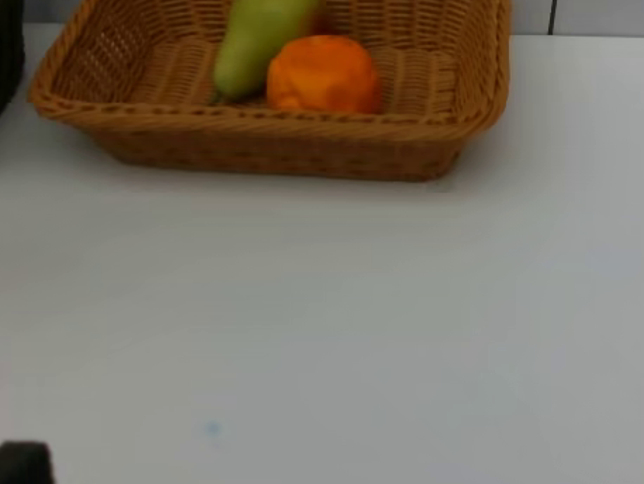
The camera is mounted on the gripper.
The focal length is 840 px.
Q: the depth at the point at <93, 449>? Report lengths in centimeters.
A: 43.2 cm
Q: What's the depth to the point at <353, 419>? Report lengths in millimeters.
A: 434 mm
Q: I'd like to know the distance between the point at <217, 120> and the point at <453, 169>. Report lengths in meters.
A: 0.163 m
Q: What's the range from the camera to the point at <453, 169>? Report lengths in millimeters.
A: 569 mm
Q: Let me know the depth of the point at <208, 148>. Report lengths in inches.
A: 21.6 in
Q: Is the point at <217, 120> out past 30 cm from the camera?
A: yes
